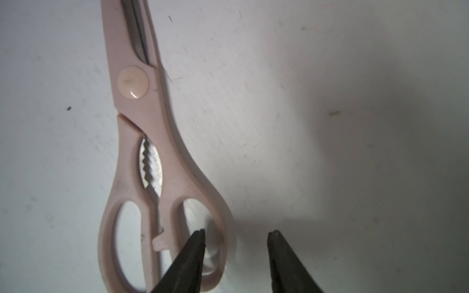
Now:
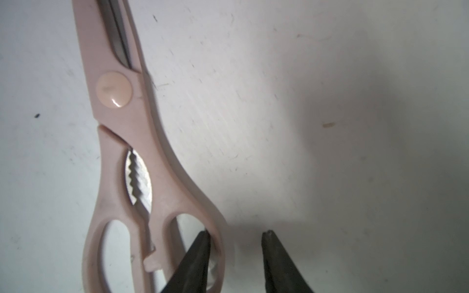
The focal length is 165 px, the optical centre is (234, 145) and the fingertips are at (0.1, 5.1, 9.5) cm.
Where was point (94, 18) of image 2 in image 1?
[119, 19]
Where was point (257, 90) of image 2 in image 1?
[264, 81]
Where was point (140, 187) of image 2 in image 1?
[151, 173]
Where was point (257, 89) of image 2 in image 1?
[264, 80]
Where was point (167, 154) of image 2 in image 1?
[177, 142]
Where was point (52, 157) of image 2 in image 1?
[80, 144]
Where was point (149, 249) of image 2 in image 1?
[158, 230]
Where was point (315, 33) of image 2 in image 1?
[320, 26]
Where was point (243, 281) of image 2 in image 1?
[248, 268]
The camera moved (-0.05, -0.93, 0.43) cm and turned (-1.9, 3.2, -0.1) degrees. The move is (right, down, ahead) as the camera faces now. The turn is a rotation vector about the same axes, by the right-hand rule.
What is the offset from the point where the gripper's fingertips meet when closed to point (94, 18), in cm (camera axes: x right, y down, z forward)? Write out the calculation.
In image 1: (119, 19)
Lens distortion: small, but non-square pixels can throw off triangulation
Estimated depth ≈ 7.8 cm
Right of the camera ≈ -6.7 cm
Down from the camera ≈ -5.6 cm
From the fingertips = (right, down, depth) - fingertips = (-6.7, -5.6, 7.8) - (0.1, 5.1, 9.5) = (-6.8, -10.7, -1.7) cm
Between the fingers? no
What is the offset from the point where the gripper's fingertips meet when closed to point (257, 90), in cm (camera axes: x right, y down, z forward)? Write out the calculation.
In image 1: (264, 81)
Lens distortion: small
Without the rotation = (264, 81) rotated by (1.9, -3.2, 0.1) degrees = (255, 75)
Parallax in y = 75 - 90 = -15 px
Pixels from centre = 75 - 145 = -70 px
Depth = (focal length × move down - pixels from centre × move ahead) / parallax = (165 × (-0.93) - (-70) × 0.43) / (-15) = (-153.45 - (-30.1)) / (-15) = -123.35 / (-15) = 8.2 cm
Right of the camera ≈ 1.1 cm
Down from the camera ≈ -2.5 cm
From the fingertips = (right, down, depth) - fingertips = (1.1, -2.5, 8.2) - (0.1, 5.1, 9.5) = (1.0, -7.6, -1.3) cm
Between the fingers? no
